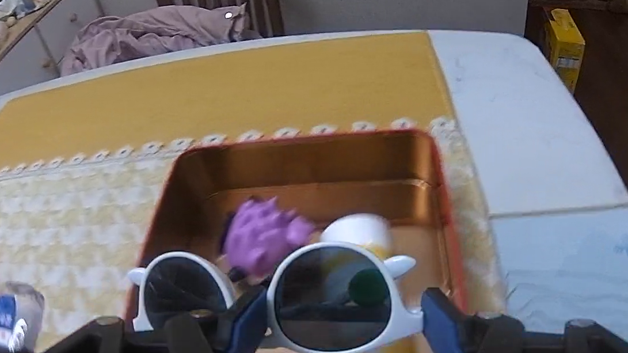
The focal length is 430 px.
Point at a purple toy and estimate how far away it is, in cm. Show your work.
Pixel: (262, 233)
Opposite edges: (242, 269), (283, 211)
Size in the image = sqrt((283 - 242)^2 + (269 - 211)^2) = 71 px
Physical size: about 4.4 cm
Depth = focal length * physical size / size in the image = 430 * 4.4 / 71 = 26.6 cm
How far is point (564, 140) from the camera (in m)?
0.35
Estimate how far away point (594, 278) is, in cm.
26.2
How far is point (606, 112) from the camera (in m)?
1.43
